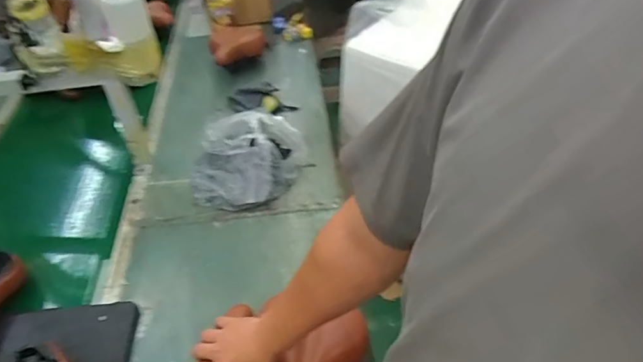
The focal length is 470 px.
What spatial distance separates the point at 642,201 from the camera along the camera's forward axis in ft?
0.575

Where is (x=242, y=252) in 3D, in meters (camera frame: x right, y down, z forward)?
(-0.174, 0.156, 1.017)

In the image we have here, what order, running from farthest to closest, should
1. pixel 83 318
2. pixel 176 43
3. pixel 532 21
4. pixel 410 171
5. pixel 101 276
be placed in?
pixel 176 43, pixel 101 276, pixel 83 318, pixel 410 171, pixel 532 21

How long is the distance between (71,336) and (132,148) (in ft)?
1.828

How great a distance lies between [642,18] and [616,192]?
0.220 feet

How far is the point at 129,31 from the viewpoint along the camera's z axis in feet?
3.360

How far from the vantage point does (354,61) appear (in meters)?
1.409

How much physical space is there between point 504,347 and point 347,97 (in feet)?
4.241

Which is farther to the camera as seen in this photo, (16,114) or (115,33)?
(16,114)

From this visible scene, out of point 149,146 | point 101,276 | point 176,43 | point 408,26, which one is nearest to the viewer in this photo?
point 101,276

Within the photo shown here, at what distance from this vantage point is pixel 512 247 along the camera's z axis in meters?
0.216

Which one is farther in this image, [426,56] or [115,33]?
[426,56]

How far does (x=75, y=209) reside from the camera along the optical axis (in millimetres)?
1870

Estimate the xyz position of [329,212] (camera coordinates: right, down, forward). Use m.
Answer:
(0.014, 0.072, 1.087)

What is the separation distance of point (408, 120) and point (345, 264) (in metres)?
0.176

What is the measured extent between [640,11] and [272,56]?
147.6 centimetres

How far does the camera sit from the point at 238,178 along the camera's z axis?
1098 millimetres

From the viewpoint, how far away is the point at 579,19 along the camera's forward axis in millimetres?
231

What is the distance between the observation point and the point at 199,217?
1094 mm

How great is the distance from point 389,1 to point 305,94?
342 mm

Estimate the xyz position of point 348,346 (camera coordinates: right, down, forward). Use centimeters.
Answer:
(4.1, 26.6, 75.5)

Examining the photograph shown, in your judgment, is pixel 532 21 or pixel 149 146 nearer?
pixel 532 21

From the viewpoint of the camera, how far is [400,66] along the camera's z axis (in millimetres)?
1488
